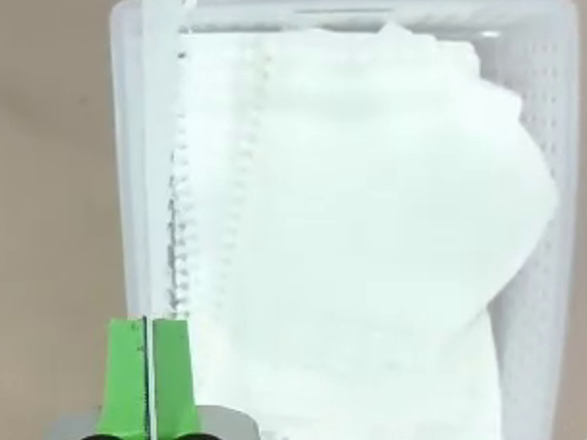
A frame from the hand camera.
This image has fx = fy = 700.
pixel (363, 404) depth estimate = 15.8 inches.
farther from lens, pixel (582, 419) or pixel (551, 22) = Pixel (582, 419).
pixel (383, 101) depth from viewpoint = 14.2 inches.
viewer distance to pixel (2, 352) = 16.0 inches.
camera range to pixel (342, 56) = 14.0 inches.
pixel (323, 242) depth from viewpoint = 14.9 inches.
straight-line distance pixel (551, 22) to pixel (383, 101) = 3.8 inches.
